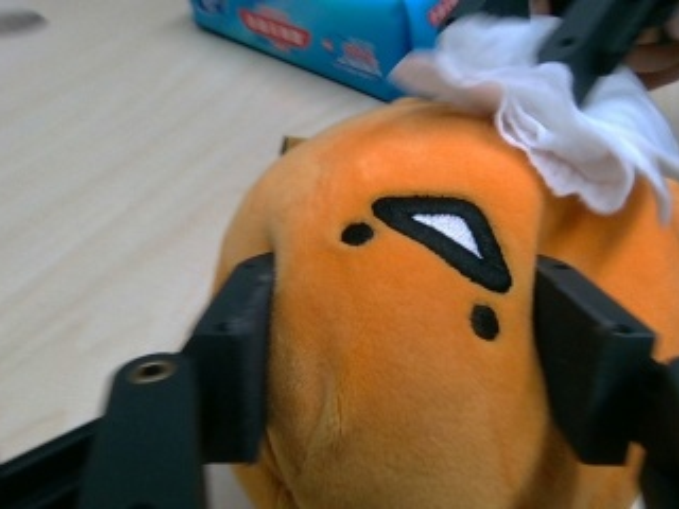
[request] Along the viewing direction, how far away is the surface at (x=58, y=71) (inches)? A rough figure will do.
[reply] 12 in.
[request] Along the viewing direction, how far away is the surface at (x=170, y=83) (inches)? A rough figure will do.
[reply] 12 in.
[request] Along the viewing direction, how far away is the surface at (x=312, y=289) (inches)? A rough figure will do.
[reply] 3 in.
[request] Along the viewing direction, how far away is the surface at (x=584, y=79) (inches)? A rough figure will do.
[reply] 5 in.
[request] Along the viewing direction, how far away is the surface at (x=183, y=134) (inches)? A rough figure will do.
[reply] 11 in.
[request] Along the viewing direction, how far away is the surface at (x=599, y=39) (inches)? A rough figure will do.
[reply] 5 in.
